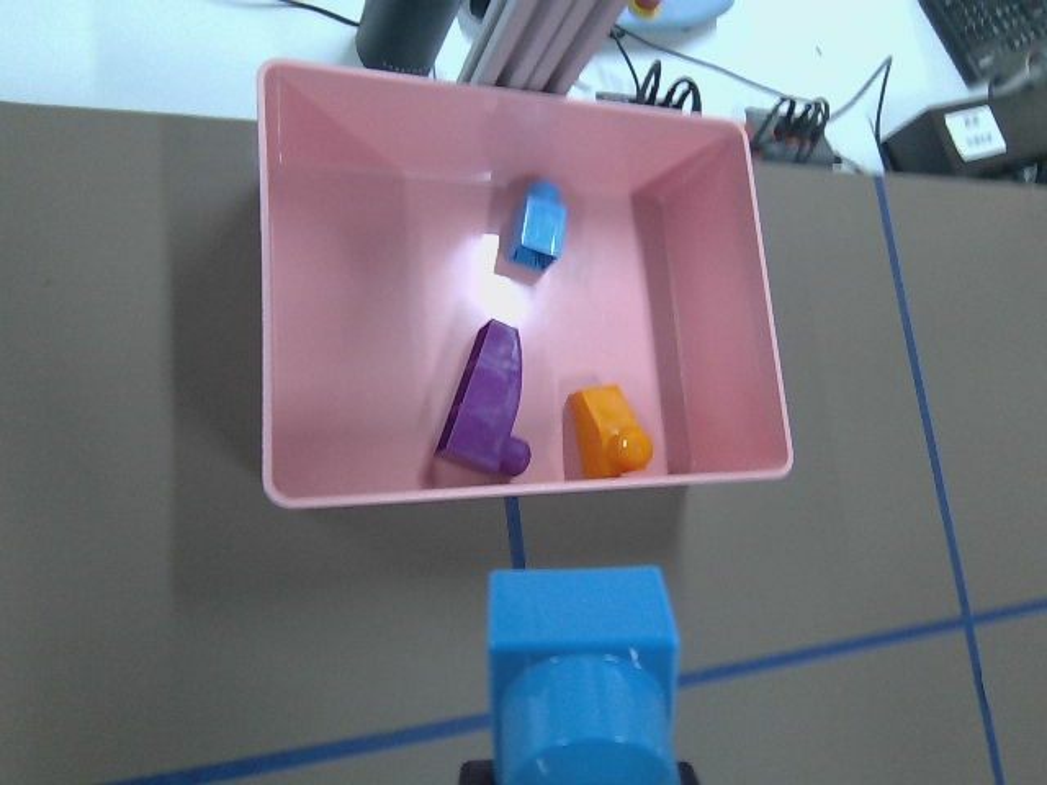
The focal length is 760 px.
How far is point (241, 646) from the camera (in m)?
0.444
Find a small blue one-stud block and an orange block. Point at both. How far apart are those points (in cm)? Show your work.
Small blue one-stud block: pixel (535, 244), depth ≈ 53.2 cm
Orange block: pixel (615, 445), depth ≈ 50.7 cm
Gap across the image ≈ 14.9 cm
Depth gap = 53.2 - 50.7 = 2.5 cm
Total distance = √(gap across the image² + depth gap²) = √(14.9² + 2.5²) = 15.1 cm
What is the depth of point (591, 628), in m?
0.146
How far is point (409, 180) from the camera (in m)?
0.542
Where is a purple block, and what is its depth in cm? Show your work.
Pixel: (478, 440)
Edge pixels: (478, 468), (521, 348)
Apparent size = √((521 - 478)² + (468 - 348)²) = 127 px
Actual size ≈ 8.7 cm
Depth = focal length · actual size / apparent size = 760 · 8.7 / 127 = 52.1 cm
